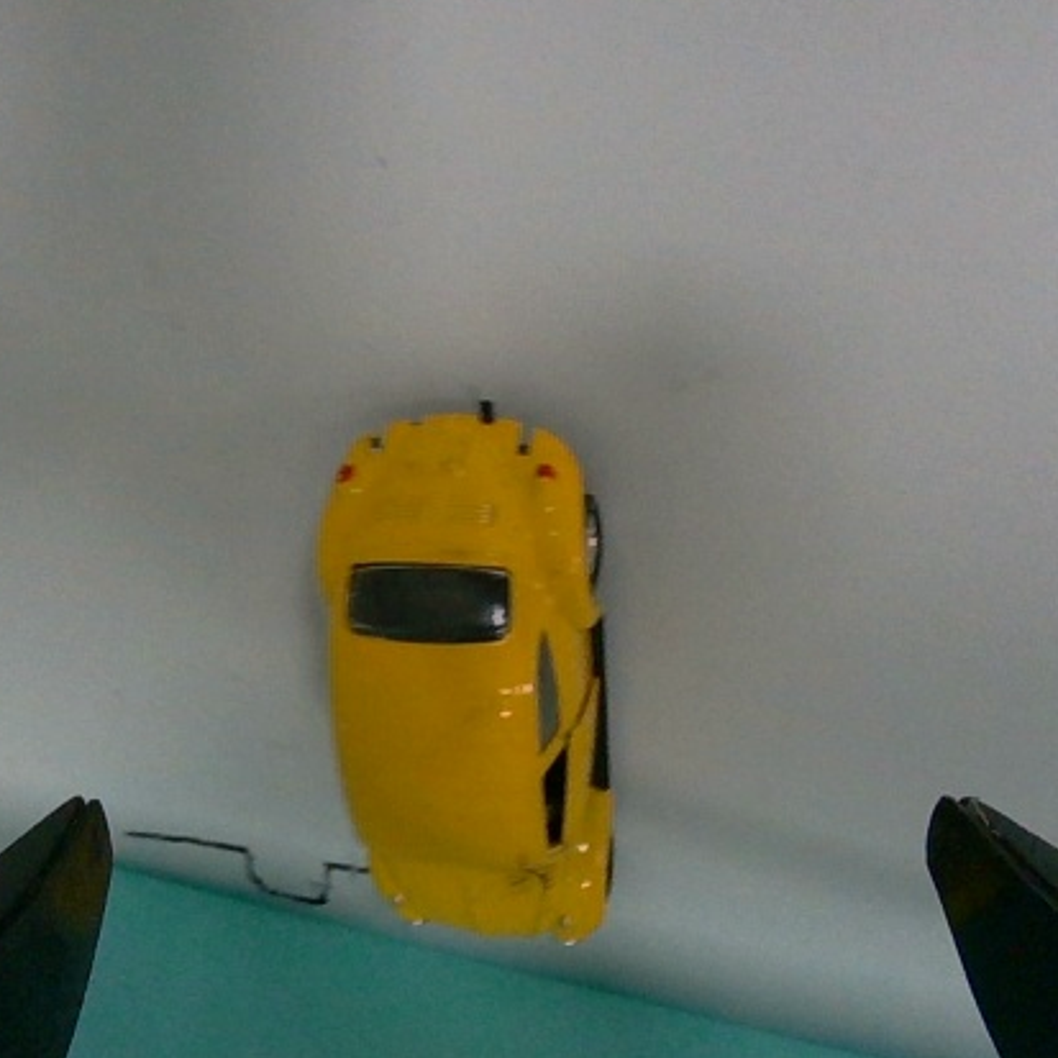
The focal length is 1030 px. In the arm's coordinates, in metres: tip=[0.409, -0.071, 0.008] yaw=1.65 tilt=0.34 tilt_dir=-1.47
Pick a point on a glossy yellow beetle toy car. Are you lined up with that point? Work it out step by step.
Glossy yellow beetle toy car: pixel (459, 526)
Where the gripper would land: (631, 482)
Offset right in the picture ≈ -0.021 m
Offset up in the picture ≈ 0.001 m
Picture right, in the arm's axes = (cos(yaw), sin(yaw)) = (cos(1.65), sin(1.65)) = (-0.079, 0.997)
Picture up, in the arm's axes = (-sin(yaw), cos(yaw)) = (-0.997, -0.079)
Move = offset right * picture right + offset up * picture up = -0.021 * (-0.079, 0.997) + 0.001 * (-0.997, -0.079) = (0.001, -0.021) m
Target = tip + move = (0.409, -0.071) + (0.001, -0.021) = (0.410, -0.092) m
Distance to move = sqrt(0.001^2 + (-0.021)^2) = 0.021 m
Lined up (within 0.02 m)? 0.021 >= 0.02, so no
